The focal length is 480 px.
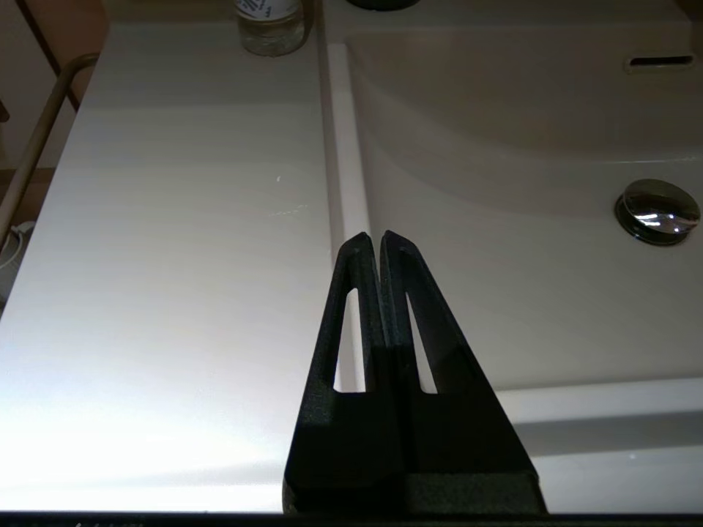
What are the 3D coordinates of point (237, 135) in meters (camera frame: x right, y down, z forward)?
(-0.115, -0.129, 0.473)

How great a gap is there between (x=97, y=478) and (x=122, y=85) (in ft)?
1.35

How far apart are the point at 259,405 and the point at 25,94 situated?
2.091 ft

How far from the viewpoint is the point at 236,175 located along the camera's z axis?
442 millimetres

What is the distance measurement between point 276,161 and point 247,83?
12.8cm

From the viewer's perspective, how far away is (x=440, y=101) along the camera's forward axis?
50.9cm

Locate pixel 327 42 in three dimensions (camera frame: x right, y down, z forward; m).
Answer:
(-0.022, -0.201, 0.432)

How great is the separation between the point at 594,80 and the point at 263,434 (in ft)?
1.57

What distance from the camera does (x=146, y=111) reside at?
48.8 cm

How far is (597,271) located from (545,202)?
0.09 m

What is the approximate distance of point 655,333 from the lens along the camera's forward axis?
39.3 centimetres

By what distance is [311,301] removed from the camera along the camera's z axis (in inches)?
14.59

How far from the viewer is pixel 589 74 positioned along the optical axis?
1.635ft

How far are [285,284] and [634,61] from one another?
16.58 inches

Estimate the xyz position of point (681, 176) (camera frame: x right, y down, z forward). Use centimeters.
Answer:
(35.1, -9.3, 51.5)

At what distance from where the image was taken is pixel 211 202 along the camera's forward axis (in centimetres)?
42.2

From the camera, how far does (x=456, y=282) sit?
417mm

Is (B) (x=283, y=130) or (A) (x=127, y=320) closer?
(A) (x=127, y=320)

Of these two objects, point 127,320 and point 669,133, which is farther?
point 669,133

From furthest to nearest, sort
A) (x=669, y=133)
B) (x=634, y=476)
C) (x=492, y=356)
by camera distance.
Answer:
(x=669, y=133) > (x=492, y=356) > (x=634, y=476)

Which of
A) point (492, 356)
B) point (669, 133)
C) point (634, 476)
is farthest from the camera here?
point (669, 133)

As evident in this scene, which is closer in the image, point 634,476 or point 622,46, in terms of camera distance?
point 634,476

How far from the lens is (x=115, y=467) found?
11.50 inches
